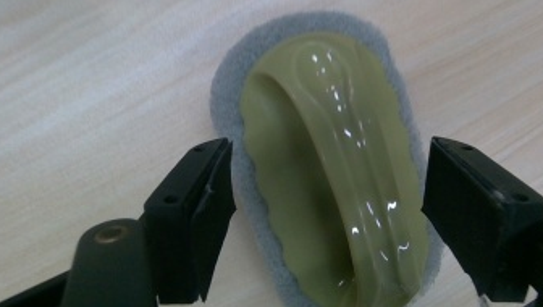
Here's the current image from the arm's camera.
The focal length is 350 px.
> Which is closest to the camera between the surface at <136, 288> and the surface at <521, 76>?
the surface at <136, 288>
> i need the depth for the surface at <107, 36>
5.8 in
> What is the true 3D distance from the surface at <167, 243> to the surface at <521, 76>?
7.3 in
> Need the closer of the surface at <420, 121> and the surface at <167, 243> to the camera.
the surface at <167, 243>
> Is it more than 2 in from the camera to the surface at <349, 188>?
yes
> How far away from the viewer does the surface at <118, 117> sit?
6.1 in
